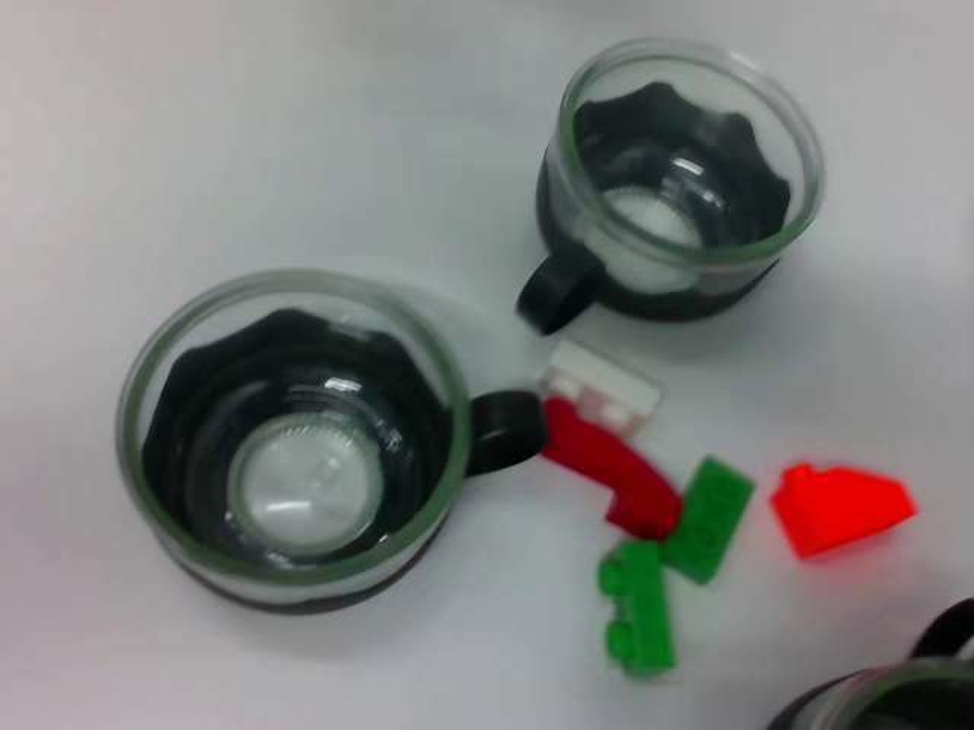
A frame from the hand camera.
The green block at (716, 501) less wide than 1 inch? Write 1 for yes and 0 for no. 1
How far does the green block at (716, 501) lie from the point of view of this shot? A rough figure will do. about 10 inches
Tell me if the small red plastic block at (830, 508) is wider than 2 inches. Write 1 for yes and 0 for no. 0
